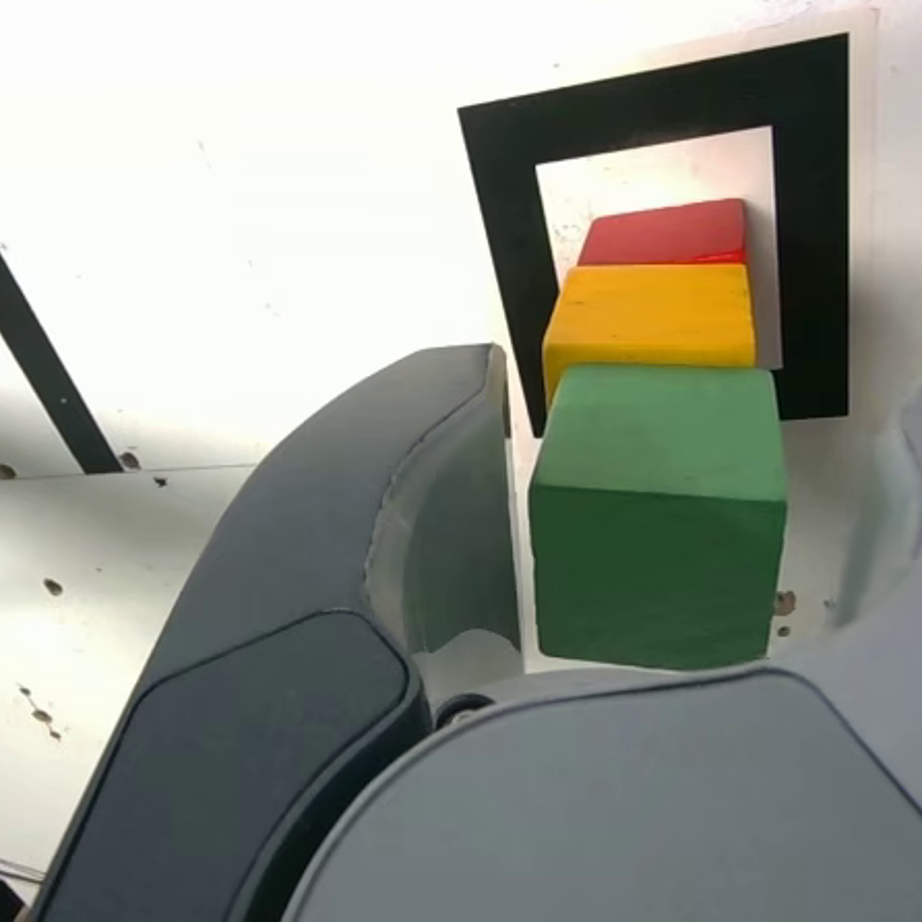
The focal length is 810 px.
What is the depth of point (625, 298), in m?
0.17
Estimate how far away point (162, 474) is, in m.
0.32
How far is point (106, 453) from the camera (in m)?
0.32
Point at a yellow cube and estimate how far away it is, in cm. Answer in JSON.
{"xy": [637, 313], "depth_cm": 16.1}
